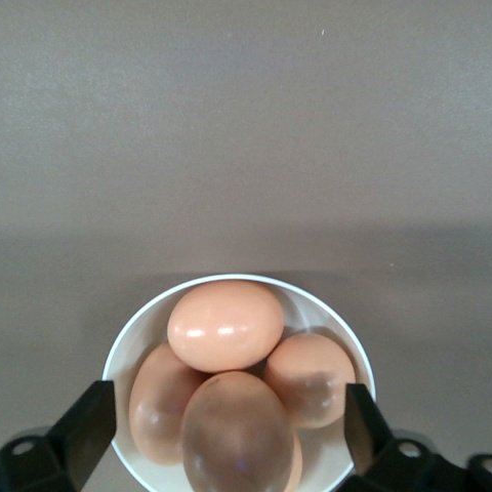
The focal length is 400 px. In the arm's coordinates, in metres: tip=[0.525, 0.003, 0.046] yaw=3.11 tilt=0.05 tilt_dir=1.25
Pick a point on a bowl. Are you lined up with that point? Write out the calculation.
Bowl: at (326, 458)
Spot straight below the gripper: (233, 392)
Error right in the image ~ 0.042 m
Error up in the image ~ -0.044 m
Image right, in the arm's axes = (cos(yaw), sin(yaw)) = (cos(3.11), sin(3.11)) = (-1.000, 0.032)
Image up, in the arm's axes = (-sin(yaw), cos(yaw)) = (-0.032, -1.000)
Move = error right * image right + error up * image up = 0.042 * (-1.000, 0.032) + (-0.044) * (-0.032, -1.000) = (-0.041, 0.045) m
Target = tip + move = (0.525, 0.003) + (-0.041, 0.045) = (0.484, 0.048) m
Length of the move = sqrt((-0.041)**2 + 0.045**2) = 0.061 m
Lined up (within 0.02 m)? 0.061 >= 0.02, so no
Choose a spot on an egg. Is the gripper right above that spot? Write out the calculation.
Egg: at (227, 323)
Spot straight below the gripper: (233, 392)
Error right in the image ~ -0.003 m
Error up in the image ~ 0.028 m
Image right, in the arm's axes = (cos(yaw), sin(yaw)) = (cos(3.11), sin(3.11)) = (-1.000, 0.032)
Image up, in the arm's axes = (-sin(yaw), cos(yaw)) = (-0.032, -1.000)
Move = error right * image right + error up * image up = -0.003 * (-1.000, 0.032) + 0.028 * (-0.032, -1.000) = (0.002, -0.028) m
Target = tip + move = (0.525, 0.003) + (0.002, -0.028) = (0.527, -0.025) m
Length of the move = sqrt(0.002**2 + (-0.028)**2) = 0.028 m
Lined up (within 0.02 m)? 0.028 >= 0.02, so no
